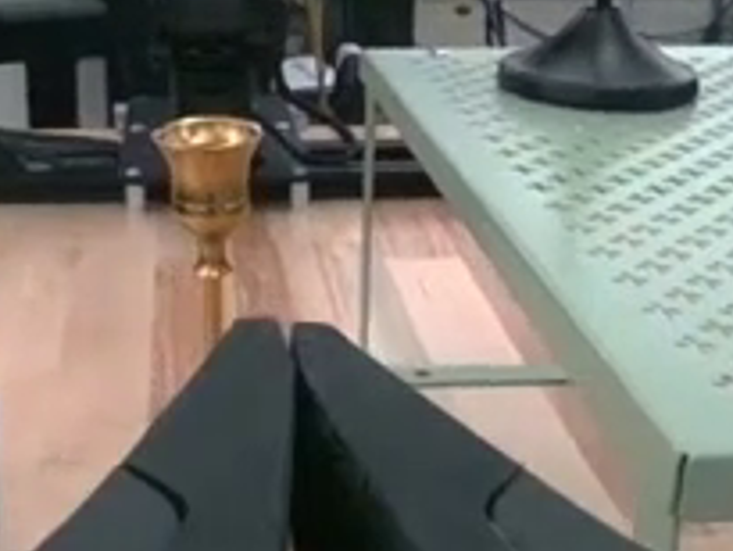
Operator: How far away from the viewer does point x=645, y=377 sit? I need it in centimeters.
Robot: The camera is 22.2 cm from point x=645, y=377.
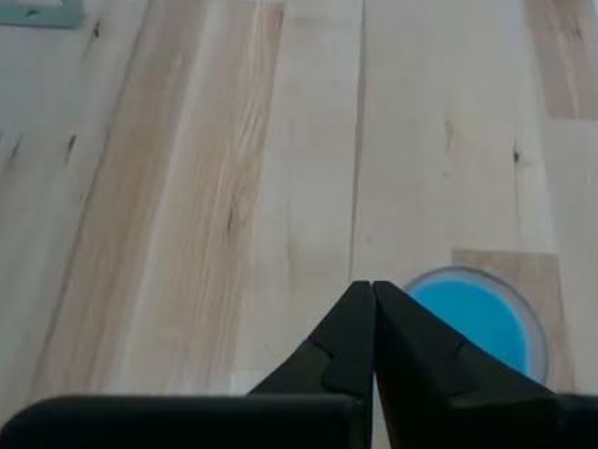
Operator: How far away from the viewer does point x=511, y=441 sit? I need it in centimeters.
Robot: The camera is 4.0 cm from point x=511, y=441.
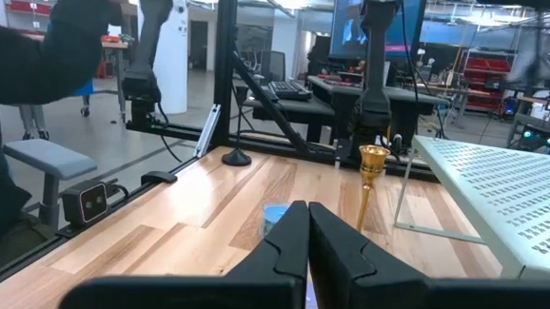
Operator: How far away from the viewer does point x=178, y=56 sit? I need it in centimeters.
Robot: The camera is 349.8 cm from point x=178, y=56.
